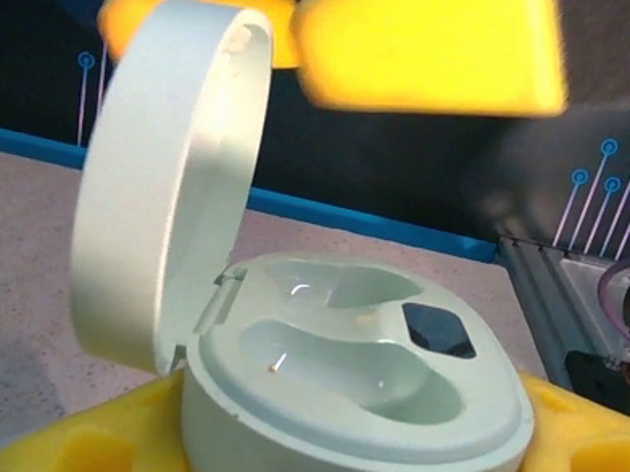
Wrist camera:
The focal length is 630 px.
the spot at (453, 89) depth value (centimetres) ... 8.8
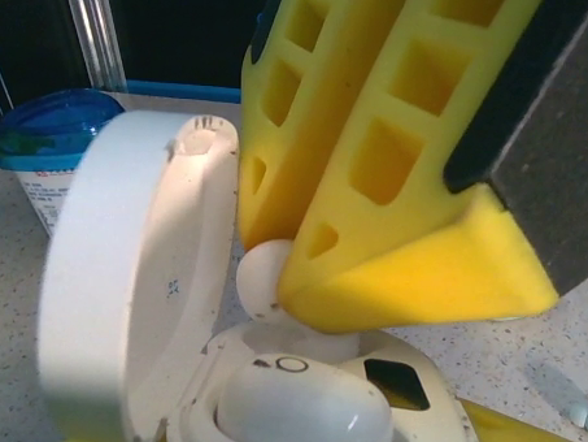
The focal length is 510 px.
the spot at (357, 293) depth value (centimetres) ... 7.0
